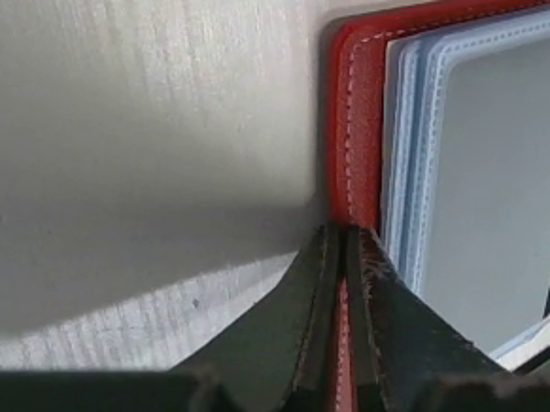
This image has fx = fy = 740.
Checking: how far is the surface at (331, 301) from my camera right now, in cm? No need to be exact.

That's 11 centimetres.

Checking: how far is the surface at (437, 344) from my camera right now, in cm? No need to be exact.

That's 9 centimetres.

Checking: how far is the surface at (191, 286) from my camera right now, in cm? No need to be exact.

That's 14 centimetres.

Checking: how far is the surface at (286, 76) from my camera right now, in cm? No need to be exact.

That's 13 centimetres.

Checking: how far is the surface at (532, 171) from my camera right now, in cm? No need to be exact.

That's 17 centimetres.

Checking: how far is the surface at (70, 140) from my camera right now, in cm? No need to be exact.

That's 11 centimetres.

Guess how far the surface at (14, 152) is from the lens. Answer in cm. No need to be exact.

Somewhere near 11 centimetres.

